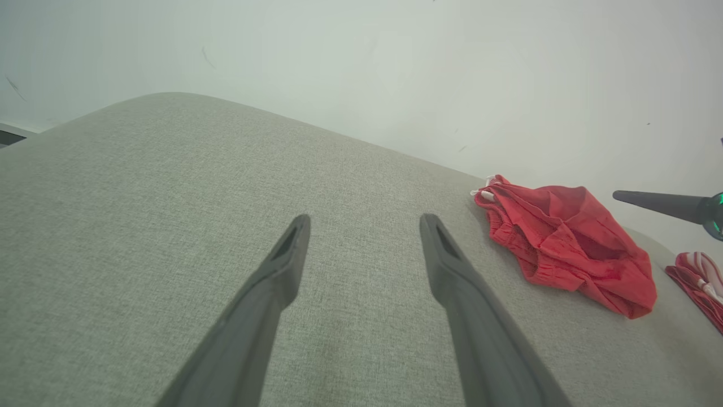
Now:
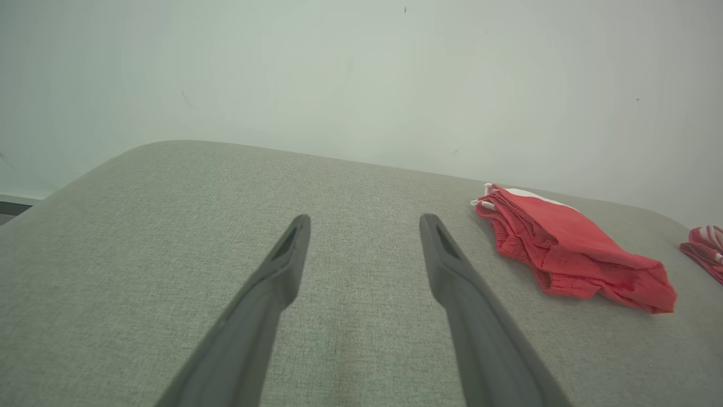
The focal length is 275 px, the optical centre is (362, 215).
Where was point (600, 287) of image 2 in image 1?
[583, 281]
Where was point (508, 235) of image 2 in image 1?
[503, 223]
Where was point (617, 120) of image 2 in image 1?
[627, 140]
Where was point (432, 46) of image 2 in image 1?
[456, 38]
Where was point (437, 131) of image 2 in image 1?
[448, 124]
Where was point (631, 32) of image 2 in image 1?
[653, 53]
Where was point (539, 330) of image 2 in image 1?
[516, 315]
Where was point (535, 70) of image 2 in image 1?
[554, 77]
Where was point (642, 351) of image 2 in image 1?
[613, 350]
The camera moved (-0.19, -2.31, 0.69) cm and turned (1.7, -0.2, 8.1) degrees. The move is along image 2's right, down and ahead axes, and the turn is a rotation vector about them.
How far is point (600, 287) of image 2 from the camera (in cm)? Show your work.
In image 1: (583, 281)
Lens distortion: too large to triangulate
Estimated depth ≈ 24.2 cm
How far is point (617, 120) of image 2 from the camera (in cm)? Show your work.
In image 1: (627, 140)
Lens distortion: too large to triangulate
Estimated depth ≈ 61.3 cm
